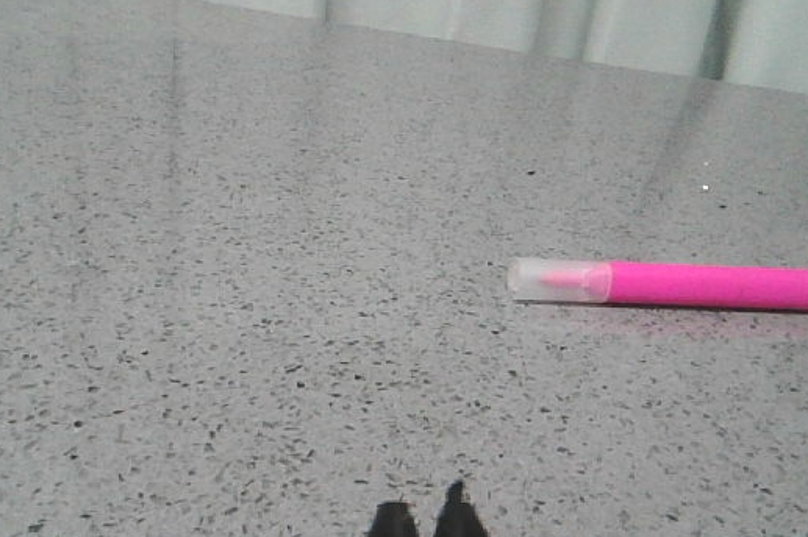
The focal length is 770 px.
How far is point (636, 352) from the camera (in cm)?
26.6
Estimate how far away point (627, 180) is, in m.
0.404
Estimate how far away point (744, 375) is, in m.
0.265
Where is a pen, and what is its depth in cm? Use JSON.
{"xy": [674, 283], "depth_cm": 28.9}
